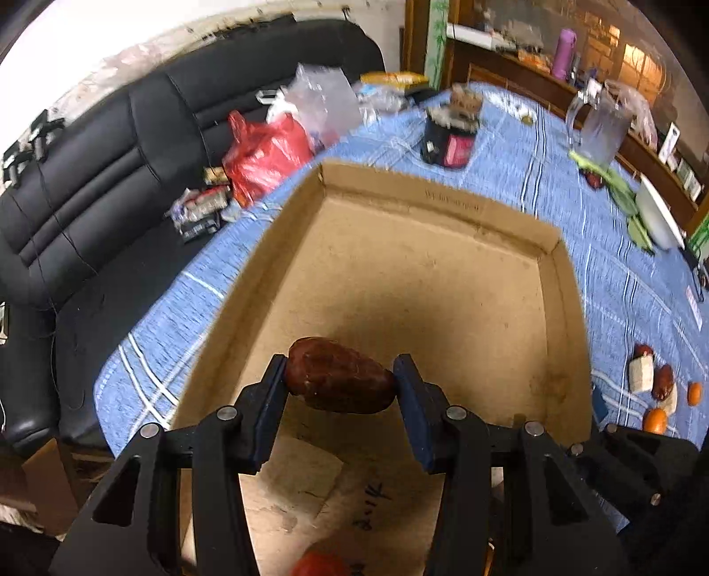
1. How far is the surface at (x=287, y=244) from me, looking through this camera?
approx. 172mm
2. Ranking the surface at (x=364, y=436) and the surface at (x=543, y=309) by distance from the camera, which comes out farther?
the surface at (x=543, y=309)
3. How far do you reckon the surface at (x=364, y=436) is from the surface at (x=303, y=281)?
approx. 100mm
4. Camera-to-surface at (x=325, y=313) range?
approx. 160mm
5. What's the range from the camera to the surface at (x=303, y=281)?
approx. 172mm
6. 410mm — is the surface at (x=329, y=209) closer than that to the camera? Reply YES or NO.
YES
